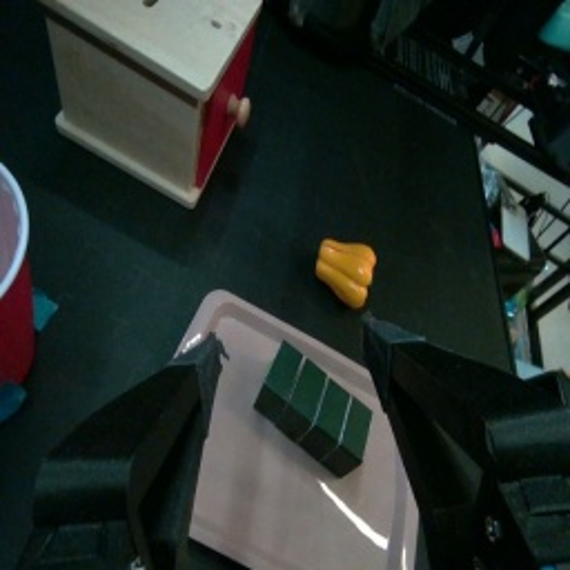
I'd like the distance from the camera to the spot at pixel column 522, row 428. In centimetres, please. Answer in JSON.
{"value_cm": 7.3}
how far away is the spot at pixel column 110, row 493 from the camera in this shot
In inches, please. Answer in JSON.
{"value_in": 2.7}
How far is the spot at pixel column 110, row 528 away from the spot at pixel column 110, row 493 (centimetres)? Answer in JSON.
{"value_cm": 0.5}
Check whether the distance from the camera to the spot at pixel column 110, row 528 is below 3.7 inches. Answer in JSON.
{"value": true}
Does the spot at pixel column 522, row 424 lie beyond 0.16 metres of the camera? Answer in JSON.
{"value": false}
